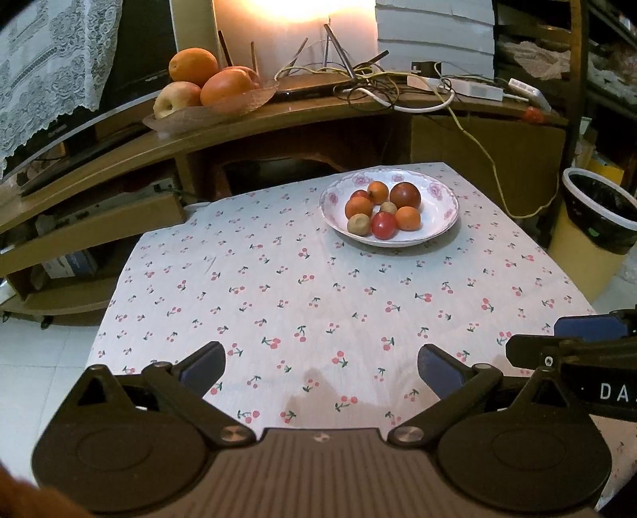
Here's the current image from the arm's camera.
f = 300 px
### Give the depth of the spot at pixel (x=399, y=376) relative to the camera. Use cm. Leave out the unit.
22.9

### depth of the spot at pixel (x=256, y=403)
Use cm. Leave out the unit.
22.4

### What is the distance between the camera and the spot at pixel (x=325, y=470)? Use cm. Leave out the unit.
4.9

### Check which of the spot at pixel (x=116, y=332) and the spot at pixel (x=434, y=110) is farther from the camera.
spot at pixel (x=434, y=110)

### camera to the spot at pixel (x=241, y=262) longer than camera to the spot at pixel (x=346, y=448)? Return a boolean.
true

